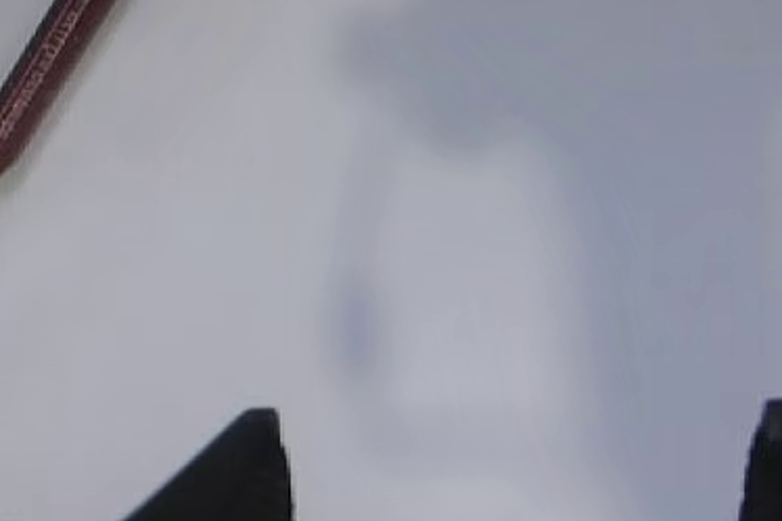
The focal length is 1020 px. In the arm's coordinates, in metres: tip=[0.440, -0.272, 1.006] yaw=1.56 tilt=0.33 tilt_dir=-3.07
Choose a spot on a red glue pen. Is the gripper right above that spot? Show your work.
Red glue pen: pixel (74, 11)
Where the gripper would land: (519, 229)
Gap right in the image: about -0.139 m
Gap up in the image: about 0.070 m
Image right, in the arm's axes = (cos(yaw), sin(yaw)) = (cos(1.56), sin(1.56)) = (0.011, 1.000)
Image up, in the arm's axes = (-sin(yaw), cos(yaw)) = (-1.000, 0.011)
Move = gap right * image right + gap up * image up = -0.139 * (0.011, 1.000) + 0.070 * (-1.000, 0.011) = (-0.072, -0.138) m
New position = tip + move = (0.440, -0.272) + (-0.072, -0.138) = (0.368, -0.410) m
Distance to move = sqrt((-0.072)^2 + (-0.138)^2) = 0.156 m
Lined up (within 0.02 m)? 0.156 >= 0.02, so no
